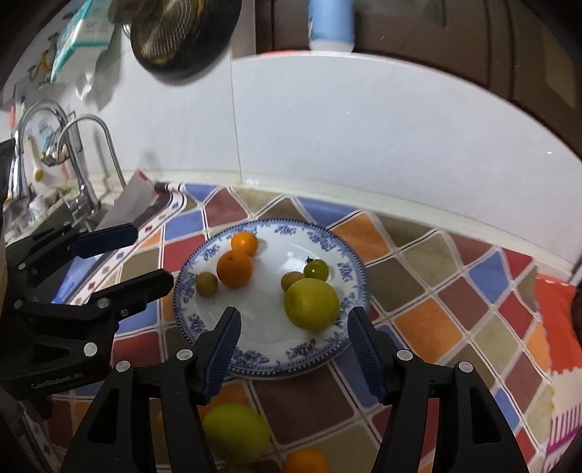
the orange at pixel 235,265 est. width:
4.0 cm
